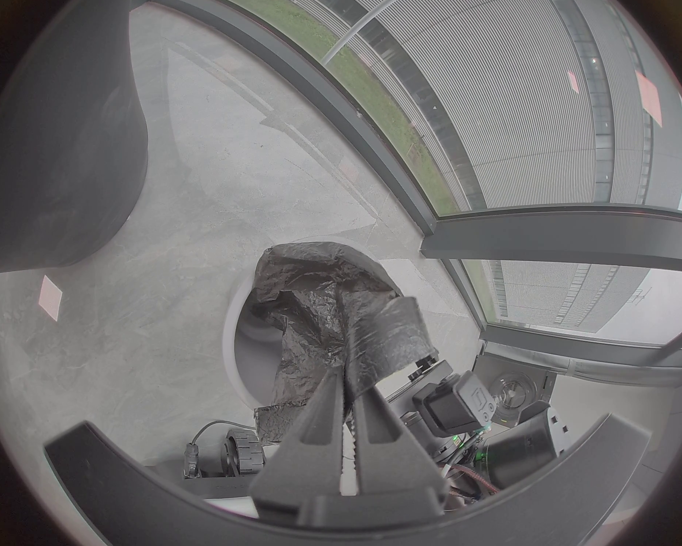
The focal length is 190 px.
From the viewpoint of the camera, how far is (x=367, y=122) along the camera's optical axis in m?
0.46

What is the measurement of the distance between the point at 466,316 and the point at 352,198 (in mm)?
1203

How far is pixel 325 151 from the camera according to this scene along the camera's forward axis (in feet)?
1.45

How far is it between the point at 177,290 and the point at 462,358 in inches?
66.78

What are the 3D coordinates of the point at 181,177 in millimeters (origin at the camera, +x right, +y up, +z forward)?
(-298, 177, 265)

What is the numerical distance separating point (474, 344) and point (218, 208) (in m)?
1.97

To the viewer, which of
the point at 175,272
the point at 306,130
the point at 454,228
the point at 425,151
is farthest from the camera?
the point at 454,228

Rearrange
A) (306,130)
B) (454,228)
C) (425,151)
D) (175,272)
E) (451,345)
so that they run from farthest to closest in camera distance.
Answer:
(451,345) > (454,228) > (425,151) > (306,130) > (175,272)

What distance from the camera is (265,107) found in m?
0.34

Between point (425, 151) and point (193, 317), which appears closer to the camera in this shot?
point (193, 317)

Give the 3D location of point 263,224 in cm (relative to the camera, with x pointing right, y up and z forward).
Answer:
(-16.1, 10.1, 37.2)

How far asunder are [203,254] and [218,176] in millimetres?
155

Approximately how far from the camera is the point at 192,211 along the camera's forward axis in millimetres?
287

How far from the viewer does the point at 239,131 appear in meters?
0.32

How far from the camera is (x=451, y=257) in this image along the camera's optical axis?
2.129 ft

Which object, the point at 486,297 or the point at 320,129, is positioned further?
the point at 486,297

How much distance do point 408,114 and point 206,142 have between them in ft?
1.66

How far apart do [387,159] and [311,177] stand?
0.853 feet

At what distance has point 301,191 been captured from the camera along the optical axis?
16.43 inches

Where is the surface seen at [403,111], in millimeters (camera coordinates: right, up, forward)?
(170, 445, 410)

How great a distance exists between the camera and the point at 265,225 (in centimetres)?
37.6

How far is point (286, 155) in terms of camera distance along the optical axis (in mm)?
386

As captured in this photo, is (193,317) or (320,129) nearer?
(193,317)
